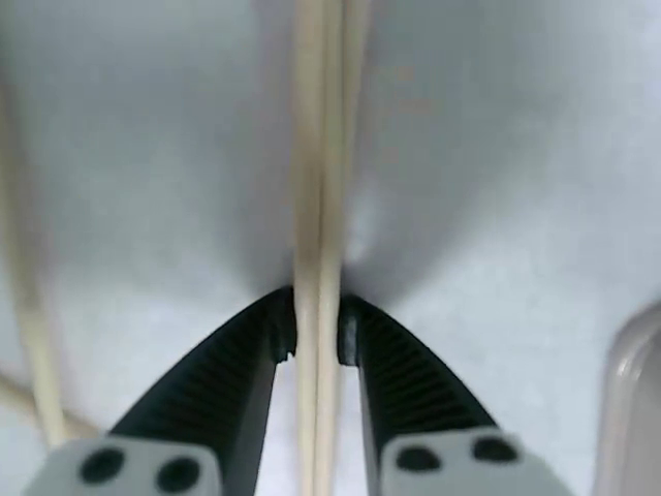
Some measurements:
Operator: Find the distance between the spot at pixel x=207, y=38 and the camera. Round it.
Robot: 10 cm
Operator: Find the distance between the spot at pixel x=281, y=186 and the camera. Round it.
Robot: 11 cm
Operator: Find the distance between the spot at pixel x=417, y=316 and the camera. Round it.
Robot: 13 cm
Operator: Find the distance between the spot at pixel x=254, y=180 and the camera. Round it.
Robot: 11 cm
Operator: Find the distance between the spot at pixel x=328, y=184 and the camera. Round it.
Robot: 11 cm
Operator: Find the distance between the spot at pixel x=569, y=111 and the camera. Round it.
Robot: 10 cm
